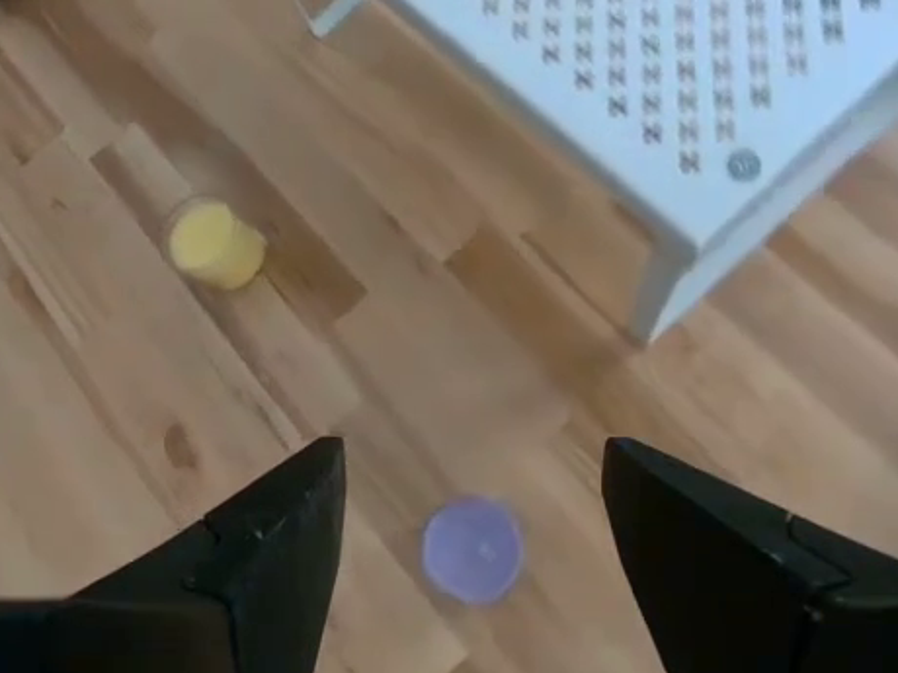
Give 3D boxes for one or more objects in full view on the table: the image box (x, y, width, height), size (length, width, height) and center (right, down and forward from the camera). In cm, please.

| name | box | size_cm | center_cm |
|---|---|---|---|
| yellow cylindrical container | [166, 199, 99, 92] | [8.4, 4.6, 4.2] | [-15.9, -6.4, 39.7] |

